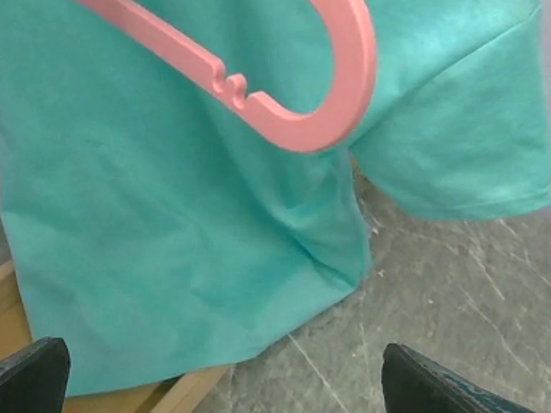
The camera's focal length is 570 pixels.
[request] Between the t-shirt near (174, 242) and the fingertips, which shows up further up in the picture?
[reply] The t-shirt near (174, 242)
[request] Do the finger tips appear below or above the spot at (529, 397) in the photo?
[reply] Above
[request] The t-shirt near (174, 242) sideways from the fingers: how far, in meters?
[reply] Left 0.058 m
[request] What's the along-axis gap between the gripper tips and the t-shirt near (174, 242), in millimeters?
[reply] ~302 mm
